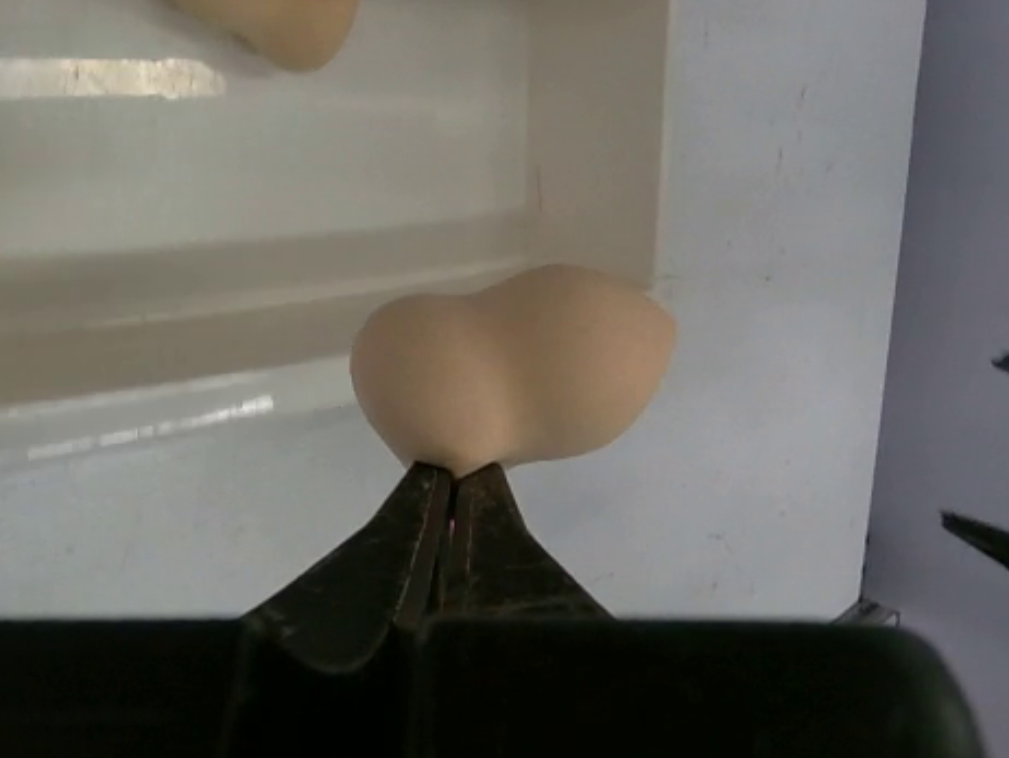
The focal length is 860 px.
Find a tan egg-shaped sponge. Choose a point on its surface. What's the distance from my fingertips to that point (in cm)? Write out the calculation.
Where the fingertips would meet: pixel (459, 478), depth ≈ 14.9 cm
Tan egg-shaped sponge: pixel (523, 372), depth ≈ 13.5 cm
Forward = object depth - fingertip depth = 13.5 - 14.9 = -1.4 cm
Right of the fingertips ≈ 1.0 cm
Down from the fingertips ≈ -1.8 cm
Straight-line distance = √(forward² + right² + down²) = √((-1.4)² + 1.0² + (-1.8)²) = 2.5 cm
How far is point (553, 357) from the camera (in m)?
0.14
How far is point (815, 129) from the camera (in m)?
0.52
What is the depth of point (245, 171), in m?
0.27
